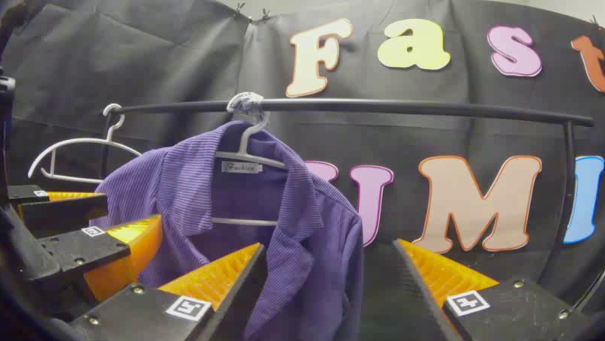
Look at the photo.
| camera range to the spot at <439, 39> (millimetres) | 569 |
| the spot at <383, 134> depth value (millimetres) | 642 |
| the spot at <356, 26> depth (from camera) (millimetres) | 722 |
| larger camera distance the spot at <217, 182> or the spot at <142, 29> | spot at <142, 29> |
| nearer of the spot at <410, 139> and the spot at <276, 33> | spot at <410, 139> |
